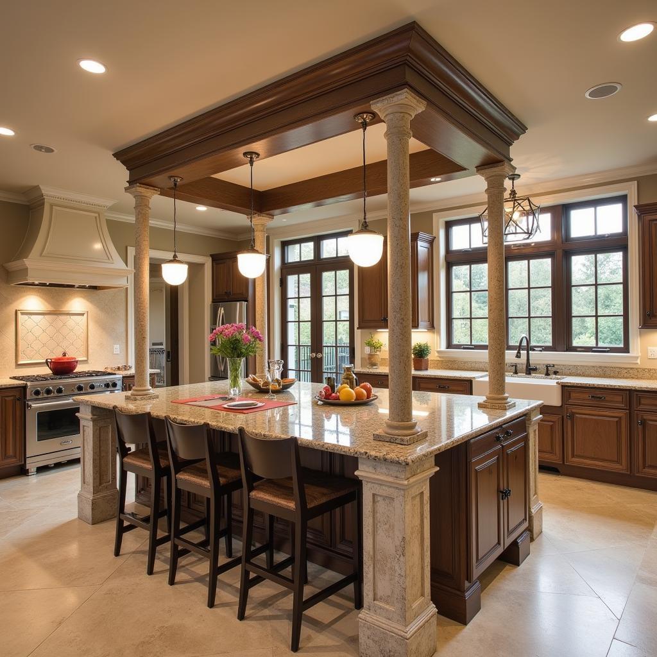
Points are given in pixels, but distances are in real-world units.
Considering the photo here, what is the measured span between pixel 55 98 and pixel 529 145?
340 cm

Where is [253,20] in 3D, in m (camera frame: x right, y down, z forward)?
(-0.35, -1.41, 2.23)

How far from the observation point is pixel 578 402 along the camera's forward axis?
14.5 ft

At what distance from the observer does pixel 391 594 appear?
2.07 m

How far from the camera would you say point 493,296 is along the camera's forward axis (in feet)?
10.8

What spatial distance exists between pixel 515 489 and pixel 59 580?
2.72 meters

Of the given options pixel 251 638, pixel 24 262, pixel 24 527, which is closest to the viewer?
pixel 251 638

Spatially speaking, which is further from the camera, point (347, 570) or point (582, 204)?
point (582, 204)

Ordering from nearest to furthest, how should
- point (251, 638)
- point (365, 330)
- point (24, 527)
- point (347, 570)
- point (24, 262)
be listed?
point (251, 638) → point (347, 570) → point (24, 527) → point (24, 262) → point (365, 330)

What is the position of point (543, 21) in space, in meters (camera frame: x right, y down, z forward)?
(1.01, -1.44, 2.28)

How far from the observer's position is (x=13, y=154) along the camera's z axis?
3.98m

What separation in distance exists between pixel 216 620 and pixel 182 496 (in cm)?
131

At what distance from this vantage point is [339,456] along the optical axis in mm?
2738

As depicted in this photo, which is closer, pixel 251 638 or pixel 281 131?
pixel 251 638

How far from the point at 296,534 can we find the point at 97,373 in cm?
391

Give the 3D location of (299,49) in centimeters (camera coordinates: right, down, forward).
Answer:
(-14, -141, 245)

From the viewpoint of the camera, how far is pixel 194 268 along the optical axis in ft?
23.5

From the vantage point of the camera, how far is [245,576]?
2.38m

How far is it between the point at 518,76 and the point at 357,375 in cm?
370

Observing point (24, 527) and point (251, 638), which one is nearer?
point (251, 638)

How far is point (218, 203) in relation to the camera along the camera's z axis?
15.0 ft

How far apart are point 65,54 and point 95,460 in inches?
105

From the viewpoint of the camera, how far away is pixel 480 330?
5645 mm
